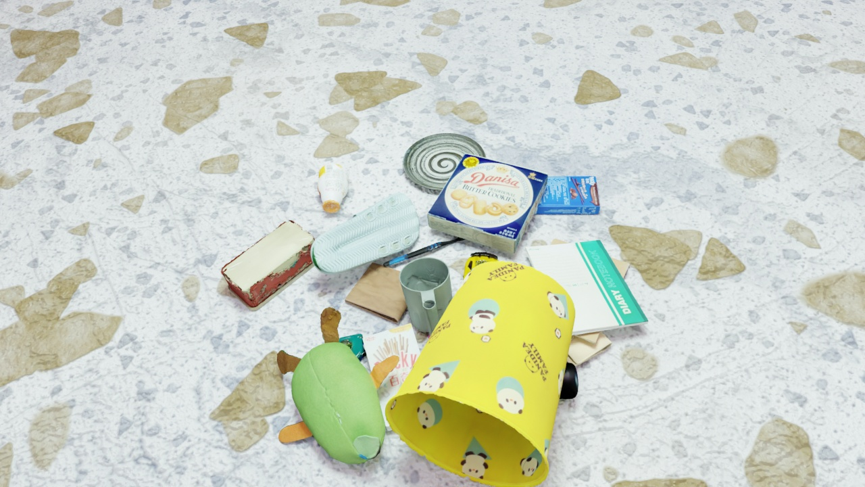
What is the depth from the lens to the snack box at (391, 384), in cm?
99.3
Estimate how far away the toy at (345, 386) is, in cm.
95.5
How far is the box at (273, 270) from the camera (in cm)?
114.3
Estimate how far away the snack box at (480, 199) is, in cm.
120.2
